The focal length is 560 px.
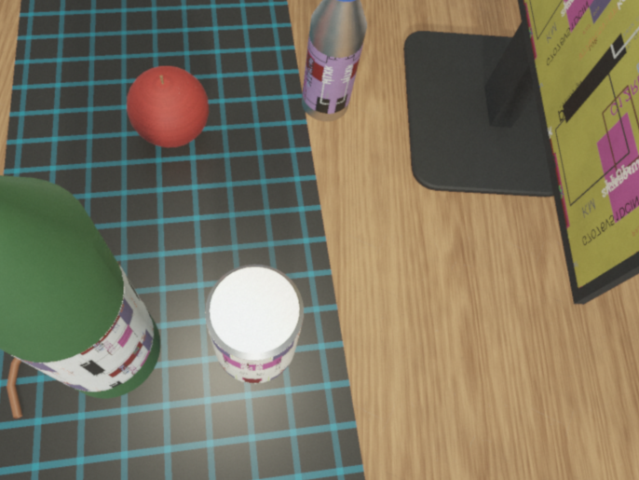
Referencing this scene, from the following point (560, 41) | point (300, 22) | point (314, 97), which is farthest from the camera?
point (300, 22)

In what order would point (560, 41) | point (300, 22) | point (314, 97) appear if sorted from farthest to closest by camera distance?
point (300, 22) → point (314, 97) → point (560, 41)

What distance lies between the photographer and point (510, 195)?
1.996 feet

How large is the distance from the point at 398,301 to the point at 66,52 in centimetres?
46.5

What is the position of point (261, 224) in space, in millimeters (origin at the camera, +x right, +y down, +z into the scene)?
(-59, -16, 567)

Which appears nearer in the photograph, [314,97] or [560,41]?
[560,41]

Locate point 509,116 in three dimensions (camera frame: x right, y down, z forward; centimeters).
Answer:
(20.7, -13.5, 61.6)

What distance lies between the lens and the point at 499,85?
2.002 ft

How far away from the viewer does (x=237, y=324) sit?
1.350 feet

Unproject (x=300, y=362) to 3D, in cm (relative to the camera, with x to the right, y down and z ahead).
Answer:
(-1.8, 11.2, 51.5)

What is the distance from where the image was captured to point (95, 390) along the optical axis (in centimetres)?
44.4

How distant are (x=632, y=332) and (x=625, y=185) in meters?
0.25

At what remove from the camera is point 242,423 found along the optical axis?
489 mm

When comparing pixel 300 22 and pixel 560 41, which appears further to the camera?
pixel 300 22

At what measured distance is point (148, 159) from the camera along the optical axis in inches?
22.96

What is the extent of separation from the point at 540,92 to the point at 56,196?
404 mm

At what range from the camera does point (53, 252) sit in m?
0.27

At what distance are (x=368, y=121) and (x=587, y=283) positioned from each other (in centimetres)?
30.8

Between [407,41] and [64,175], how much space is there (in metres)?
0.42

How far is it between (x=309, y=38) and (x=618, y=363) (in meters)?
0.43

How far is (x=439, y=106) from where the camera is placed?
0.64 metres

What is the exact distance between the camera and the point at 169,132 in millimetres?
542
